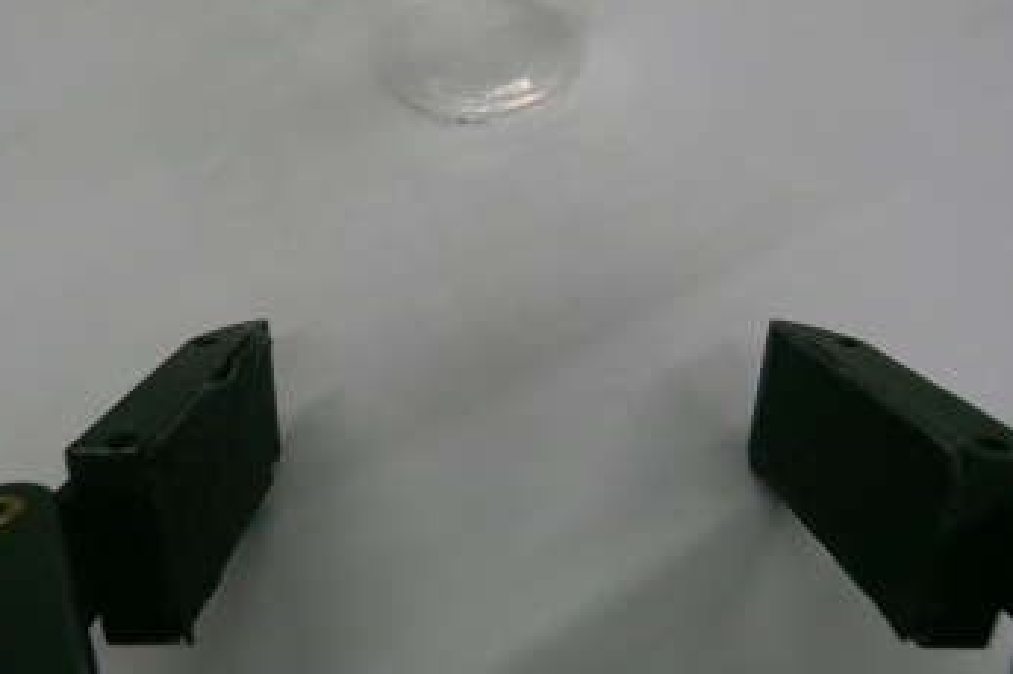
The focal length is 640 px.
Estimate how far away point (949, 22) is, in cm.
15.6
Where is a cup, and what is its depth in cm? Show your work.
Location: (478, 27)
Endpoints: (372, 45), (581, 45)
Apparent size = 581 − 372 = 209 px
Physical size ≈ 5.1 cm
Distance from the camera = focal length × physical size ÷ apparent size = 640 × 5.1 ÷ 209 = 15.6 cm
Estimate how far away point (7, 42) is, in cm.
15.8
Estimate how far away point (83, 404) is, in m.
0.111
